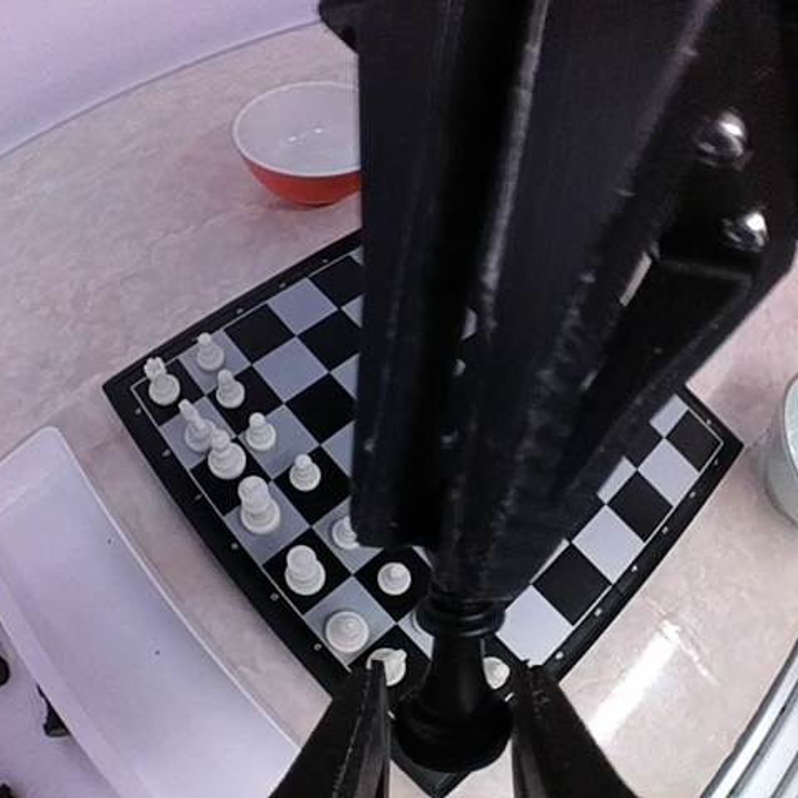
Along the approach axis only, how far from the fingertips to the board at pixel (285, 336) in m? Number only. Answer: 0.252
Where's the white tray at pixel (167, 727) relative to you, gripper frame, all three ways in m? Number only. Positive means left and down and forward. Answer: (+0.132, +0.156, +0.077)
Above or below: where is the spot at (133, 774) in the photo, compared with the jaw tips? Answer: below
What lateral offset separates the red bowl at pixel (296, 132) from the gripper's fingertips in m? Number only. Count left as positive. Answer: +0.109
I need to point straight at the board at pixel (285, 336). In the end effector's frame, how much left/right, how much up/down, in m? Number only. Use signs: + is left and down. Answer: (+0.090, +0.025)
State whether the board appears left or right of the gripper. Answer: left
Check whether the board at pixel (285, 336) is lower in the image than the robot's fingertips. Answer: no
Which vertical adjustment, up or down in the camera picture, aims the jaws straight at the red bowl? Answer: up
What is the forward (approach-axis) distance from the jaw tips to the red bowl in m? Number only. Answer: 0.395
